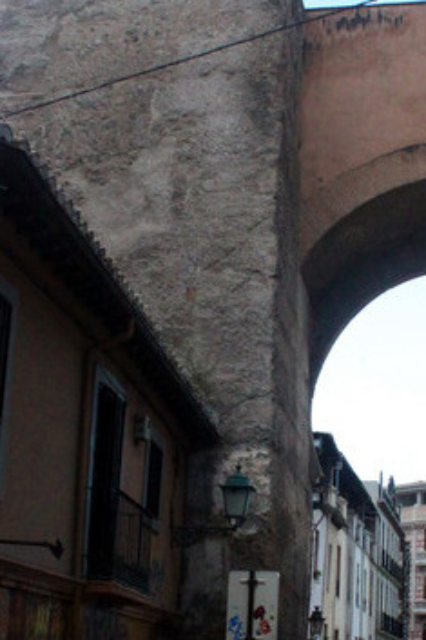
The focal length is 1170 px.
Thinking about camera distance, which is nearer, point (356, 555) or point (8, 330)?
point (8, 330)

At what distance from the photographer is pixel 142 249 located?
19877 millimetres

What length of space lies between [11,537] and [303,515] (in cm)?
1315

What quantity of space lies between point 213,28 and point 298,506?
8703mm

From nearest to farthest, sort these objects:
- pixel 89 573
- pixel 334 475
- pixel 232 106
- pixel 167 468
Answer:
pixel 89 573
pixel 167 468
pixel 232 106
pixel 334 475

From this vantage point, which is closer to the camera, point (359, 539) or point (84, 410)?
point (84, 410)

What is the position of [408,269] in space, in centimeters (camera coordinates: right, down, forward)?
(412, -106, 2480)

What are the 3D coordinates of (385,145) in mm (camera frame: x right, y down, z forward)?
(3173, -3176, 21931)

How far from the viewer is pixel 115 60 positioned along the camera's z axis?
21.2 m

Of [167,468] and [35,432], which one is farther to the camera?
[167,468]

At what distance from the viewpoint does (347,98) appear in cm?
2248

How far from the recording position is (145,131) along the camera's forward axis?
2058 centimetres

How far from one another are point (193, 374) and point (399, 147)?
620 cm

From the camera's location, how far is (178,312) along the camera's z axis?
19283mm

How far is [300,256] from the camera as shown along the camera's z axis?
21.6m

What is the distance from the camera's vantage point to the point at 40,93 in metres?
21.5

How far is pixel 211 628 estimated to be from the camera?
58.2ft

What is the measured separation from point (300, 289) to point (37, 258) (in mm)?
11167

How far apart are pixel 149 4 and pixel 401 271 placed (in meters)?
7.59

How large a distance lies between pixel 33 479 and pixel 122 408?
3089 mm

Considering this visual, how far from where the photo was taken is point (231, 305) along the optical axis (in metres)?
19.1

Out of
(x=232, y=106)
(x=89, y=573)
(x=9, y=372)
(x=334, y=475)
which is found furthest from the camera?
(x=334, y=475)

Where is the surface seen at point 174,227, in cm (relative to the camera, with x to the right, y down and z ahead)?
(-63, -152, 1982)
